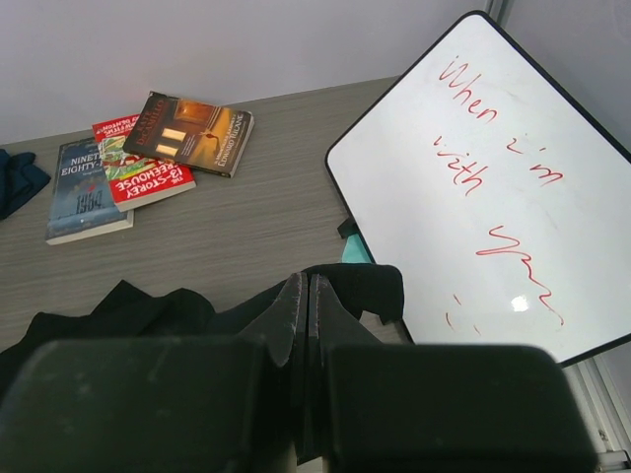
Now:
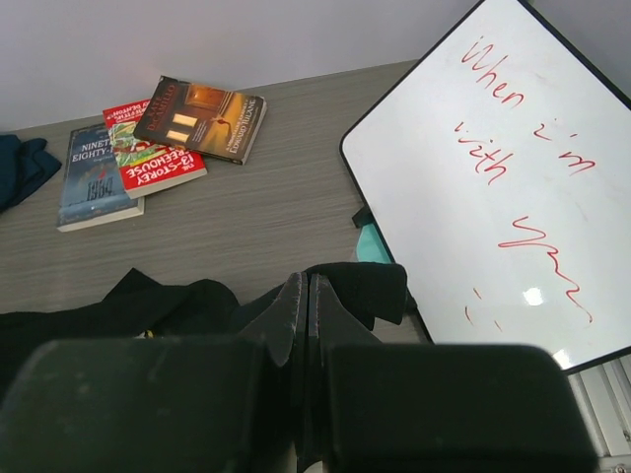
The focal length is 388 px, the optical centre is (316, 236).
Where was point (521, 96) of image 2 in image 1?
[494, 112]
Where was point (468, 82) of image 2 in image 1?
[445, 98]
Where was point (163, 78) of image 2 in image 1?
[152, 93]
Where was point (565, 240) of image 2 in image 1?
[537, 248]
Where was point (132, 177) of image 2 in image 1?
[122, 191]
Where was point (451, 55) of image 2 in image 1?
[429, 73]
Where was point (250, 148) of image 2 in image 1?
[238, 161]
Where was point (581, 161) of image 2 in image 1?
[550, 173]
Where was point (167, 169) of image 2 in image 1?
[156, 183]
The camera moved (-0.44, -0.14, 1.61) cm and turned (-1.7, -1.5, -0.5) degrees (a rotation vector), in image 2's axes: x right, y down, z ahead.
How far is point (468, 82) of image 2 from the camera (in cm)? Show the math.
Match in image 1: (445, 98)
Lens distortion: small
With the camera's turn undone = (445, 98) rotated by (1.7, 1.5, 0.5) degrees = (459, 85)
Disparity in x = 459 - 468 = -9 px, too small to triangulate
Depth ≈ 46.9 cm
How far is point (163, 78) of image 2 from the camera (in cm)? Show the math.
Match in image 1: (152, 93)
Lens distortion: small
With the camera's turn undone = (152, 93) rotated by (1.7, 1.5, 0.5) degrees = (163, 80)
Disparity in y = 80 - 78 = 2 px, too small to triangulate
Depth ≈ 68.2 cm
